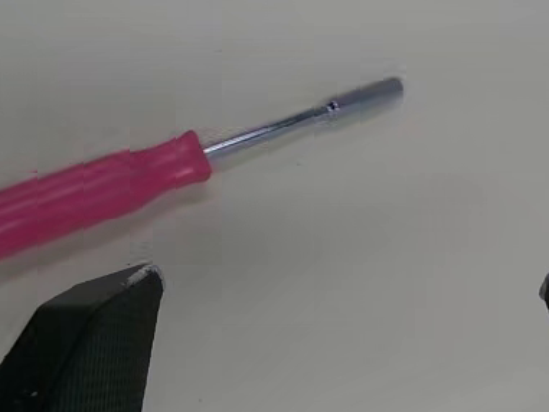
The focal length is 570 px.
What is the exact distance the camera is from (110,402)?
0.075m

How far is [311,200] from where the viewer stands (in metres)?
0.211

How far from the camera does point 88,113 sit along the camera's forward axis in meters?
0.196

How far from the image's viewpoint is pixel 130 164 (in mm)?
180

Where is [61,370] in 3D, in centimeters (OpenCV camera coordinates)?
(-2.3, 1.8, 6.3)

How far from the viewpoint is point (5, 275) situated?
185 mm

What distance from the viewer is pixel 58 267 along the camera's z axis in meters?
0.188

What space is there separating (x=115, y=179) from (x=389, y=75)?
113mm

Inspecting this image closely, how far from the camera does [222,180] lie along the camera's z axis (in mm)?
203

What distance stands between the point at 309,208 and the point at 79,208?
80mm

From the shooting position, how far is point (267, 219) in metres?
0.206

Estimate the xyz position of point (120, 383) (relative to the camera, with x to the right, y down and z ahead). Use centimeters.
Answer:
(-2.1, 2.5, 7.9)

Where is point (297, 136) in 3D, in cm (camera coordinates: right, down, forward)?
(0.9, -2.5, 21.2)

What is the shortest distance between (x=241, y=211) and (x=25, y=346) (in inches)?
5.47

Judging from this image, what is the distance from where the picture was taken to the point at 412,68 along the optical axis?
0.745ft
